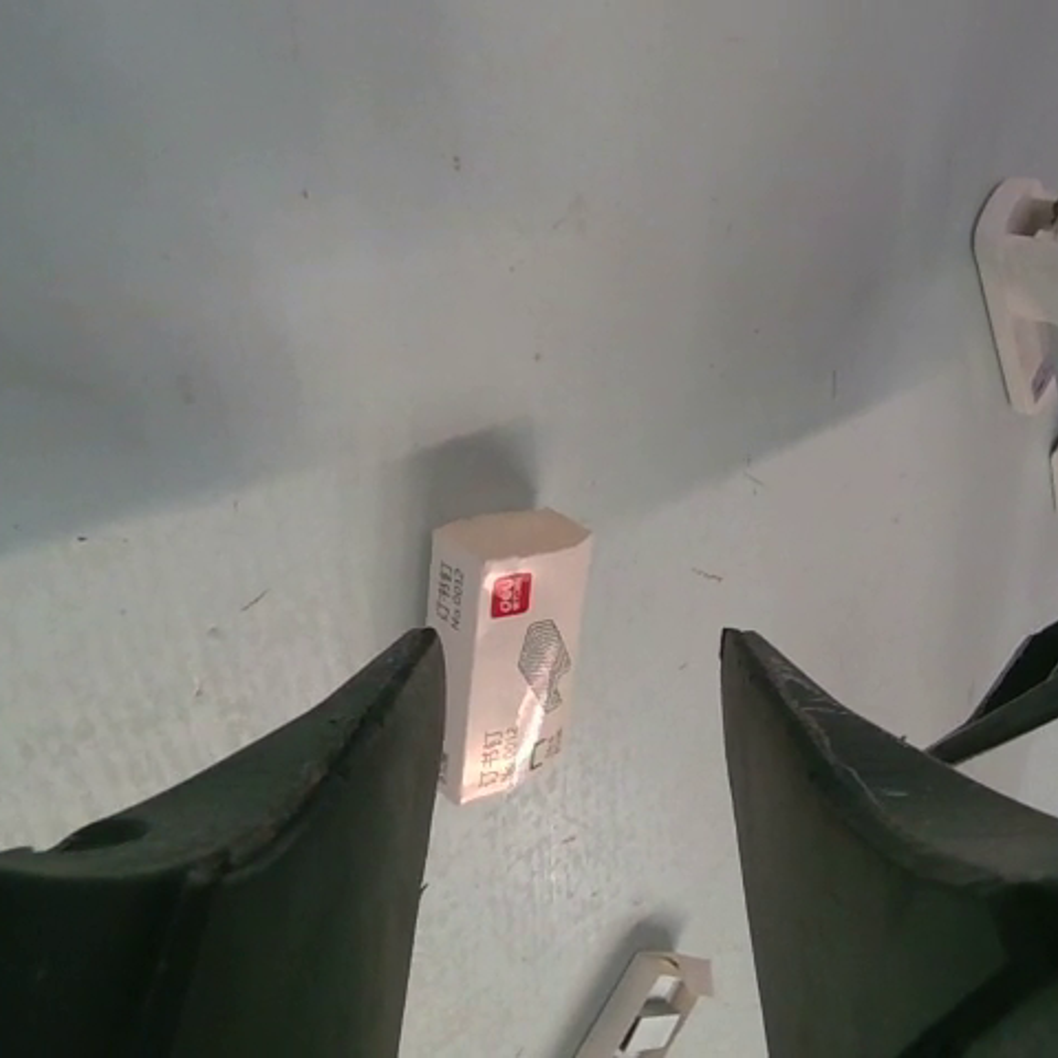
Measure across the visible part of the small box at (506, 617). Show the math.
Real size ≈ 5.7 cm
Edge pixels: (498, 792), (512, 512)
Size in pixels = √((512 - 498)² + (792 - 512)²) = 280 px
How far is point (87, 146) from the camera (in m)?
0.119
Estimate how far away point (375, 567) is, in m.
0.175
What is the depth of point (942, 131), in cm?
26.6
